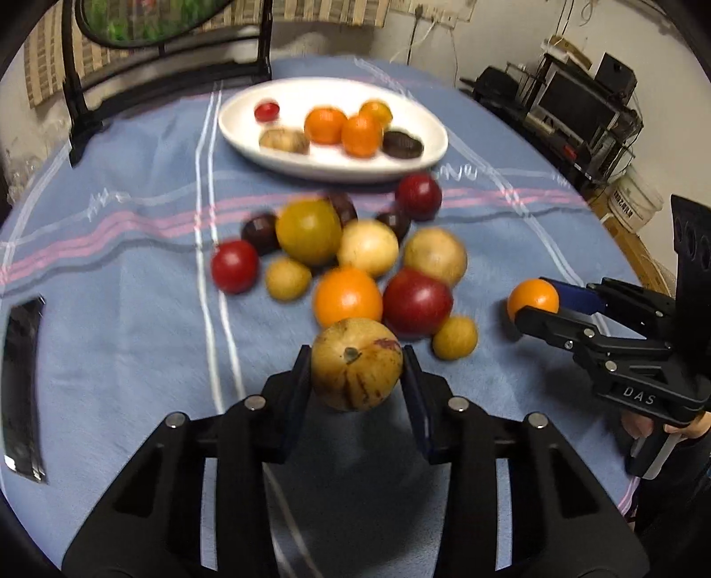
**Question:** Need depth of the plate seen at <249, 147> from the camera. Use millimetres. Return JSON.
**Answer:** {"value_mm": 189}

**Question:** Which has the lower depth value, the small citrus seen at <533, 295> or the speckled fruit seen at <355, 363>? Return JSON.
**Answer:** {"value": "speckled fruit"}

**Question:** How far away from the viewer does the point at <188, 142> sit, in millimetres? Return JSON.
**Answer:** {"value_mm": 236}

**Question:** distance from camera to the point at <406, 191>, in millimetres? Return JSON.
**Answer:** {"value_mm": 205}

